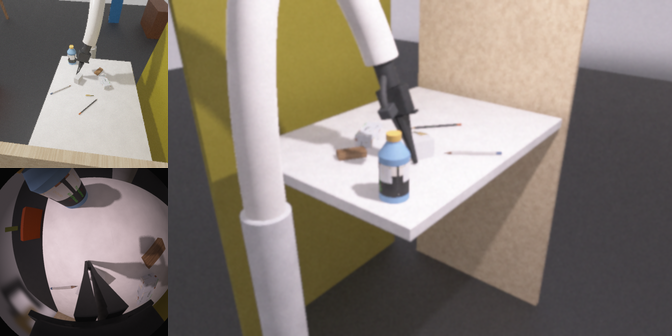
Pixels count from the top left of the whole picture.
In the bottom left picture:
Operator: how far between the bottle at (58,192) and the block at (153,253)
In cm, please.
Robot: Approx. 20cm
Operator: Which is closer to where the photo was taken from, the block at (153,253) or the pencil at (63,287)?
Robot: The block
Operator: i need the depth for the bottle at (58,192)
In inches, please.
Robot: Approx. 2in
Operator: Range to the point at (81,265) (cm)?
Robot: Approx. 15cm
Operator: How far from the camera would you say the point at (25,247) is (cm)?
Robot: Approx. 151cm
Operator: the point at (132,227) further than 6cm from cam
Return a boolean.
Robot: True
